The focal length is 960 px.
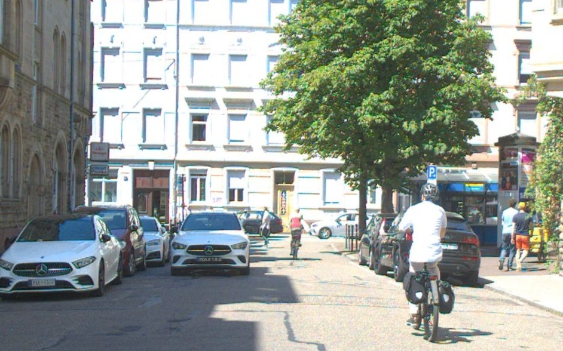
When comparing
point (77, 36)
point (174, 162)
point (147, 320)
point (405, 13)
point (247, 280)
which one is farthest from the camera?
point (174, 162)

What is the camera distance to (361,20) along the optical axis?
3211 cm

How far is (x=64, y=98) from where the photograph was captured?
37.0 m

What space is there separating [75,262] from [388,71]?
1779cm

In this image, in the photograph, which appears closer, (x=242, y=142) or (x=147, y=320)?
(x=147, y=320)

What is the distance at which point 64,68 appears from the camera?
1464 inches

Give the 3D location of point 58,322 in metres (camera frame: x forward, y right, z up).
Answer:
(13.06, -3.02, -1.90)

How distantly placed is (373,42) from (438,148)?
153 inches

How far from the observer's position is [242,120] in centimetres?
6079

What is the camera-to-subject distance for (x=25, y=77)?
30.7m

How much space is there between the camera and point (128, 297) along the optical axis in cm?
1655

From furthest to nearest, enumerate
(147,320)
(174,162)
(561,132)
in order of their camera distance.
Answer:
(174,162), (561,132), (147,320)

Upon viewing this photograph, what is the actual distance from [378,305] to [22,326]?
5.62 meters

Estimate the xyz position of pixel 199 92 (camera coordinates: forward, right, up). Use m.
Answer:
(60.62, -5.08, 4.93)

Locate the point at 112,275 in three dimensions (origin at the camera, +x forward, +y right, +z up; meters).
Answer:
(18.65, -3.26, -1.85)

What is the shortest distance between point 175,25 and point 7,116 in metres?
32.7

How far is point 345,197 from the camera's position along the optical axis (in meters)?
60.7

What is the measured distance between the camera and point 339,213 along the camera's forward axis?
60590mm

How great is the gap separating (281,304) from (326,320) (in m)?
2.33

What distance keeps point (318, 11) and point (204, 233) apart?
13.0 metres

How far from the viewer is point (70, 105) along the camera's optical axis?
37.9 meters

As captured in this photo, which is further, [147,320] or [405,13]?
[405,13]

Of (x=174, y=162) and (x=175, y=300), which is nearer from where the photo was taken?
(x=175, y=300)
